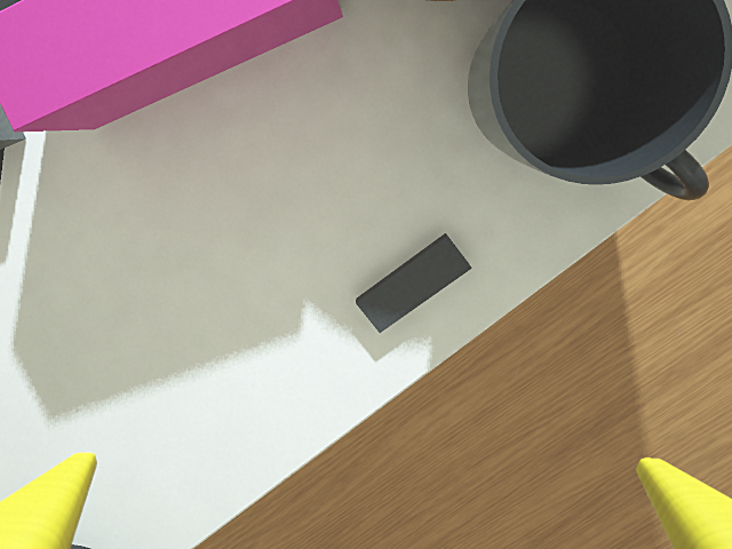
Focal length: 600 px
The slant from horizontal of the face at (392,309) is 0 deg.
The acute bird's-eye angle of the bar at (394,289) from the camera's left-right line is 38 deg.
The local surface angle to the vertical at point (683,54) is 2 deg.
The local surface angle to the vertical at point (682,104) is 1 deg.
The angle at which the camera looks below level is 76 deg.
